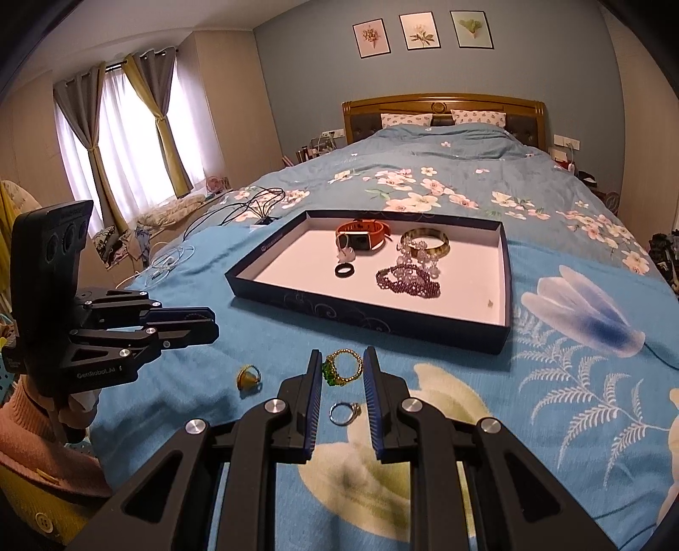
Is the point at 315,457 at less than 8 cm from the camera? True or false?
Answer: false
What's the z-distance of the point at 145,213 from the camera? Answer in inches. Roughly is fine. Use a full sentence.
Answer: The distance from the camera to the point at 145,213 is 70 in.
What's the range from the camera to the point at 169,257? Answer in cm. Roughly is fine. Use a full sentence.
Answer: The point at 169,257 sits 46 cm from the camera.
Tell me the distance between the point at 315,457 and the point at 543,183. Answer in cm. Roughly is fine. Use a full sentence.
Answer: The point at 315,457 and the point at 543,183 sit about 115 cm from each other.
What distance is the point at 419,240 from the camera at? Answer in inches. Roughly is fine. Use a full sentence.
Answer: The point at 419,240 sits 13 in from the camera.
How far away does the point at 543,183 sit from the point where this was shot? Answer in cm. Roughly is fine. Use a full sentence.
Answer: The distance between the lens and the point at 543,183 is 73 cm.
